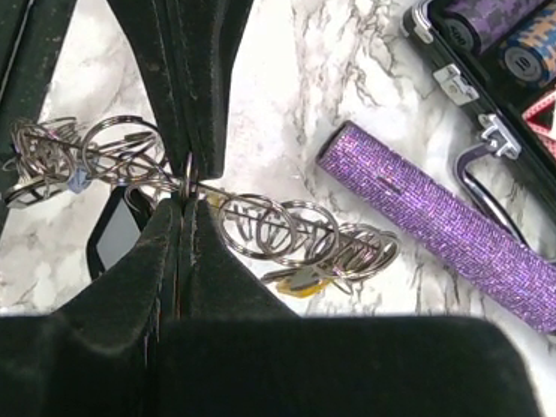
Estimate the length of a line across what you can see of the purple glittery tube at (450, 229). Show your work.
Real span ≈ 3.5 cm
Edges: (434, 252), (467, 207)
Span in pixels = √((467 - 434)² + (252 - 207)²) = 56 px
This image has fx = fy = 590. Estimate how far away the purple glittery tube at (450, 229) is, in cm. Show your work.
Depth = focal length · real span / span in pixels = 590 · 3.5 / 56 = 36.9 cm
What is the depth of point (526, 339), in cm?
40.0
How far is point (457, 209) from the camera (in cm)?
36.8
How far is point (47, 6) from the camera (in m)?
0.397
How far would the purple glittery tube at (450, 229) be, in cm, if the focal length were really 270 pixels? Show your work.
Depth = focal length · real span / span in pixels = 270 · 3.5 / 56 = 16.9 cm
